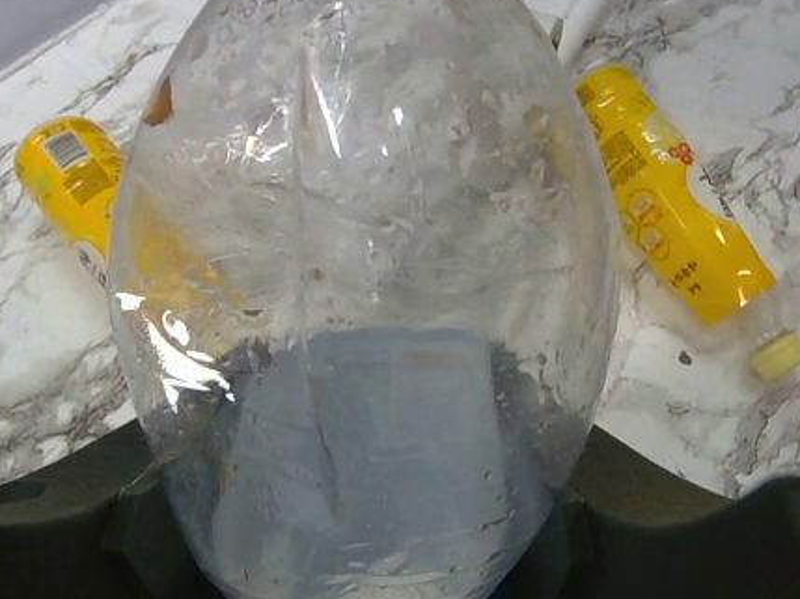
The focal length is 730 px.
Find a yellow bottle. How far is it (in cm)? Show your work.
Position in the image: (683, 226)
Opposite edges: (586, 79), (779, 376)
Size in pixels = sqrt((779 - 586)^2 + (376 - 79)^2) = 354 px
Actual size: about 21.4 cm
Depth = focal length * actual size / size in pixels = 730 * 21.4 / 354 = 44.1 cm
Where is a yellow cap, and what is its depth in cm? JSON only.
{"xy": [786, 353], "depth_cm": 41.5}
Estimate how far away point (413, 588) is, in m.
0.076
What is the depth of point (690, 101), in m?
0.546
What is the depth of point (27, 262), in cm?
53.6
